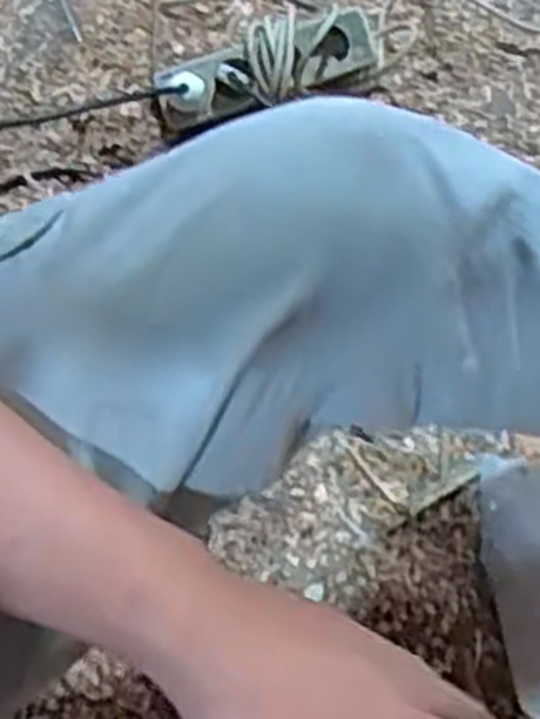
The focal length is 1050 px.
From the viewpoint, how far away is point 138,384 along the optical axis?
18.13 inches

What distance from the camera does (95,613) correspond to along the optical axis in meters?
0.414

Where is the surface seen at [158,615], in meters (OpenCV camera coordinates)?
(-0.041, 0.093, 0.414)

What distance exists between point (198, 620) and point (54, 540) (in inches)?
2.45

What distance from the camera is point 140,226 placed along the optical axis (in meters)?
0.462

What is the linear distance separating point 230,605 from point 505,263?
227 millimetres

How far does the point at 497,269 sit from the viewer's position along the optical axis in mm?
537

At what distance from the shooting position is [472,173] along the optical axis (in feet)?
1.675

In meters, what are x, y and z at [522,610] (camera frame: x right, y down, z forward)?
(0.180, 0.175, 0.777)

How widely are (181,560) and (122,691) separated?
14.11 inches

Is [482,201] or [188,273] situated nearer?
[188,273]

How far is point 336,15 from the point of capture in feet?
3.000

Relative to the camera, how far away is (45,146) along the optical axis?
3.094 ft

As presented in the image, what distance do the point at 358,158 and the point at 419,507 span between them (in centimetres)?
40.5

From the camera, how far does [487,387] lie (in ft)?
1.868

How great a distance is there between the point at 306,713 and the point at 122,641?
74mm

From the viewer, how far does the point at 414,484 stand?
82.5 cm

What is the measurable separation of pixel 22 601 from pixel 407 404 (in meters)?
0.223

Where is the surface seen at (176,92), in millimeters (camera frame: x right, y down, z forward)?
(-82, -234, 898)
